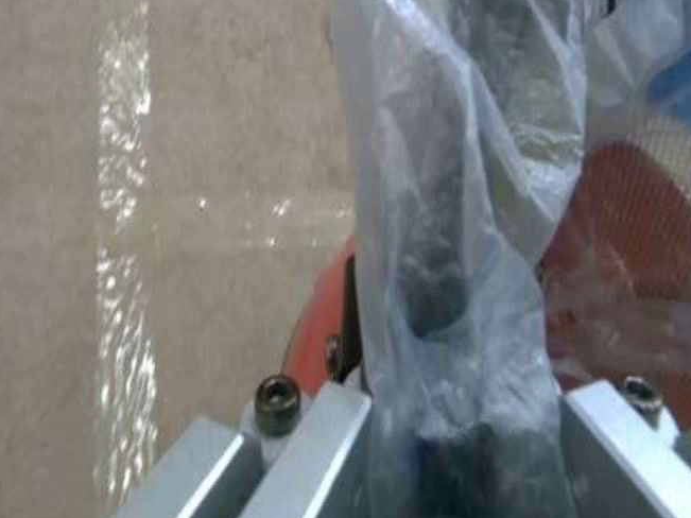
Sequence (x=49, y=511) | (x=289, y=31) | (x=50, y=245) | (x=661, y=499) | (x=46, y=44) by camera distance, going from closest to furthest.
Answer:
1. (x=661, y=499)
2. (x=49, y=511)
3. (x=50, y=245)
4. (x=46, y=44)
5. (x=289, y=31)

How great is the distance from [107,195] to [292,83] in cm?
18.8

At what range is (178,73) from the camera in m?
0.492

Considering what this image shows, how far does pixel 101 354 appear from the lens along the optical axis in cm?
40.2

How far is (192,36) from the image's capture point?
1.670 ft

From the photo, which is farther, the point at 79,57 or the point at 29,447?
the point at 79,57

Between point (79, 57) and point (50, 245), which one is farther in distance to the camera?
point (79, 57)

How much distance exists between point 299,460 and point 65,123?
45.2cm

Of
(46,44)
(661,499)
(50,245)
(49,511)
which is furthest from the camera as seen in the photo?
(46,44)

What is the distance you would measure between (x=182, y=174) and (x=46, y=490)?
0.207m

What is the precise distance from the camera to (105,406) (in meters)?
0.393

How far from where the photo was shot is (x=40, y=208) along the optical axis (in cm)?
42.6

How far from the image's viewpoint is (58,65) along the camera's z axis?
46.7 cm

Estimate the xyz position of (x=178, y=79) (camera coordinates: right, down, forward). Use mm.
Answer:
(-154, -126, 491)

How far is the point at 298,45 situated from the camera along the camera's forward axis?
0.536m

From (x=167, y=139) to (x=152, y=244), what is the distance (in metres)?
0.078

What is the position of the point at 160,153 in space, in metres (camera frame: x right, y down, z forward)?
(-0.160, -0.070, 0.464)

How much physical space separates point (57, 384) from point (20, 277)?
0.071 meters

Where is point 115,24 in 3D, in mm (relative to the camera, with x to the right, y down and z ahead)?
(-214, -164, 493)

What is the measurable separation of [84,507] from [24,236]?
16.4 centimetres

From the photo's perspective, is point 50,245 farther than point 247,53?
No

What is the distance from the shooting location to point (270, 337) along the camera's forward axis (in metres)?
0.436

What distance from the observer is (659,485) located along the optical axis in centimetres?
6.9
